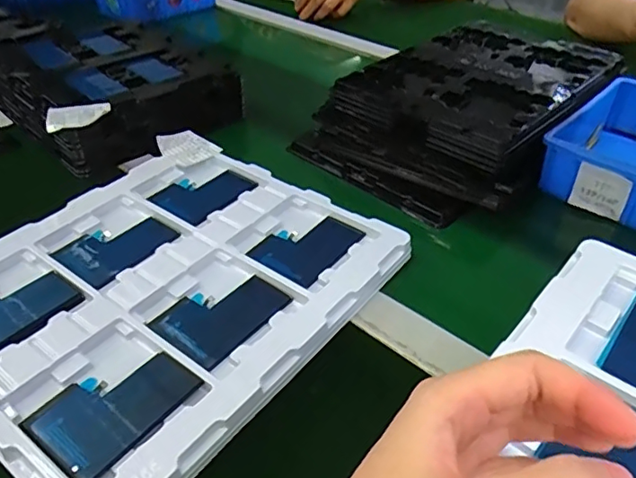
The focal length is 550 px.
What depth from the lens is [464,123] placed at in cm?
54.6

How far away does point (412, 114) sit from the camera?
57.9 cm

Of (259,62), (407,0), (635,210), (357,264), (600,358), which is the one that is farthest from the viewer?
(407,0)

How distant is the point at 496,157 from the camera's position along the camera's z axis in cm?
52.3

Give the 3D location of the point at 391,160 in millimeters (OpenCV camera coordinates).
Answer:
(79, -85, 595)

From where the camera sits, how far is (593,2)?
2.928 ft

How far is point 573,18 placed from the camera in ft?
3.094

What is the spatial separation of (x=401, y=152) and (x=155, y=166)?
0.263m

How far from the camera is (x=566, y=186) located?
555 mm

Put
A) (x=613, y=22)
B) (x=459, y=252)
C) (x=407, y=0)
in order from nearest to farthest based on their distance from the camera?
(x=459, y=252), (x=613, y=22), (x=407, y=0)

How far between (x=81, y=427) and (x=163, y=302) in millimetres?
118

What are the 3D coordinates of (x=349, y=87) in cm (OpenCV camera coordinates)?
(3.7, -17.4, 63.0)

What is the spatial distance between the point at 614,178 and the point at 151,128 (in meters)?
0.498

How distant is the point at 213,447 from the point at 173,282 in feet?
0.497

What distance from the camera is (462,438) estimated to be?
19.0 cm

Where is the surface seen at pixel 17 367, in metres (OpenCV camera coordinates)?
(-0.209, 0.090, 0.382)

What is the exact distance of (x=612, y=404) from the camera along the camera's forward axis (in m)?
0.183

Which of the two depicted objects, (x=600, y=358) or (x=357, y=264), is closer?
(x=600, y=358)

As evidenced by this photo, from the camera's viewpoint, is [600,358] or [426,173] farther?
[426,173]

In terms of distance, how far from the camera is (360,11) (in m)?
1.078

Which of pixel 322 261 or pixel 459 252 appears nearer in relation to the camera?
pixel 322 261

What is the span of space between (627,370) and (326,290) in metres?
0.213
